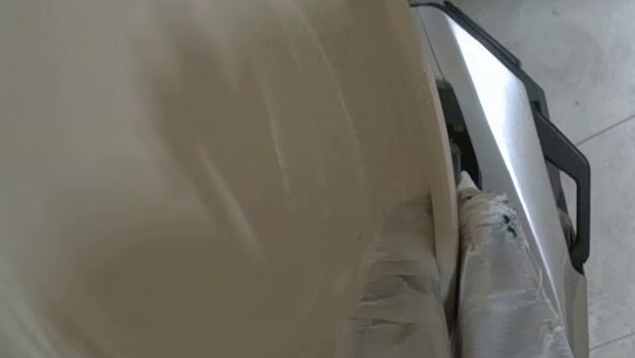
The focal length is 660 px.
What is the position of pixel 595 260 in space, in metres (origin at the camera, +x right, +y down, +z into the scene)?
(0.456, 0.131, 1.032)

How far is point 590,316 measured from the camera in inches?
41.67

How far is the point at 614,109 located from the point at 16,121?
0.93 metres

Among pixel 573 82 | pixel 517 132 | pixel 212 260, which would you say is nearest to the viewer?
pixel 212 260

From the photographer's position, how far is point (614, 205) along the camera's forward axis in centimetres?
100.0

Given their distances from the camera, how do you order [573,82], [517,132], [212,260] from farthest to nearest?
1. [573,82]
2. [517,132]
3. [212,260]

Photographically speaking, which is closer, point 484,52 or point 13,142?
point 13,142

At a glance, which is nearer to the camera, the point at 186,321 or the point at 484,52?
the point at 186,321

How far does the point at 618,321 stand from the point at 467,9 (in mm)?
566

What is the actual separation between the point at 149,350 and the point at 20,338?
0.132 ft

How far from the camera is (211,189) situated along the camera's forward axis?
19.4cm

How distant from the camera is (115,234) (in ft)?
0.68

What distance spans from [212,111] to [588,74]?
35.76 inches

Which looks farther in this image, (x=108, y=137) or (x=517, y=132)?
(x=517, y=132)

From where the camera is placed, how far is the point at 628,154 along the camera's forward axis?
38.30 inches

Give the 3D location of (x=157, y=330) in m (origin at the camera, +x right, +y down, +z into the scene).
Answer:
(-0.048, 0.047, 0.206)

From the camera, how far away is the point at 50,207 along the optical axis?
8.31 inches

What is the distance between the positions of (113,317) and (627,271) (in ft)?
3.26

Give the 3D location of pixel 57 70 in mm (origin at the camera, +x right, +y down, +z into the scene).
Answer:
(-73, -30, 201)

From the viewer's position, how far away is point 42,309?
0.699 feet

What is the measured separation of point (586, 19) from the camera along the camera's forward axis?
3.133ft

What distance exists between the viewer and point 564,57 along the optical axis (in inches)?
38.54

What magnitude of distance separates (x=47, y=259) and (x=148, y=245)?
3.3 cm
